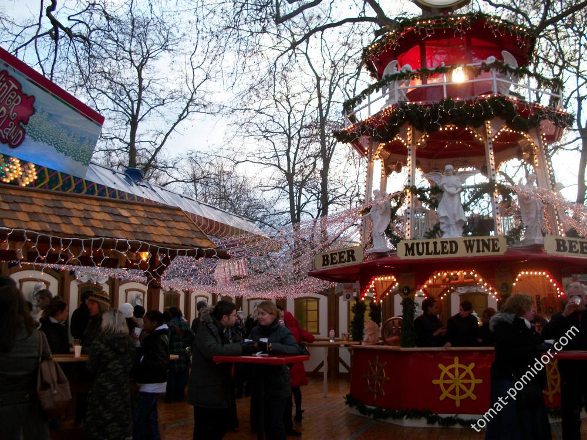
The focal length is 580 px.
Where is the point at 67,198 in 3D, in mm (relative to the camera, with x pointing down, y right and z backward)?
(-266, -2807, -7184)

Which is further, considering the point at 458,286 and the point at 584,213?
the point at 458,286

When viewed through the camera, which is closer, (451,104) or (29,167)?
(29,167)

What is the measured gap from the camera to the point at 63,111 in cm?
866

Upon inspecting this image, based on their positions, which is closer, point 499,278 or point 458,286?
point 499,278

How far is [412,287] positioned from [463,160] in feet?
15.2

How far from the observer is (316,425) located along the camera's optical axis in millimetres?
9391

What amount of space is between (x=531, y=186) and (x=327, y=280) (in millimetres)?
4662

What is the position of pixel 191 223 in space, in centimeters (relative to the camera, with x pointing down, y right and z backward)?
(4, -140, -794)

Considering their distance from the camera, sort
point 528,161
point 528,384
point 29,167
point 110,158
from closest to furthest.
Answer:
point 528,384, point 29,167, point 528,161, point 110,158

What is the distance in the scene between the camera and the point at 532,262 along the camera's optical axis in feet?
33.2

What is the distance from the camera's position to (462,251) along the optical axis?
9.51 m

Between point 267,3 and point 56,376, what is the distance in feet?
32.9

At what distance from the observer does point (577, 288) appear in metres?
7.60

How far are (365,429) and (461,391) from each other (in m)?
1.66

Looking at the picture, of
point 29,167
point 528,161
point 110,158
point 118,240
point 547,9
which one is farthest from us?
point 110,158

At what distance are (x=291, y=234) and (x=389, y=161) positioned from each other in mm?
3584

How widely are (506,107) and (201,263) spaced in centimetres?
870

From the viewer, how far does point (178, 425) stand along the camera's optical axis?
9008 millimetres

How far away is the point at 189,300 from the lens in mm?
19484

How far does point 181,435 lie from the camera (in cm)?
829

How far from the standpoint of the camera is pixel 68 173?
9211 millimetres

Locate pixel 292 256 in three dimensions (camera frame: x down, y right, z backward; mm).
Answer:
(827, -34, -13273)
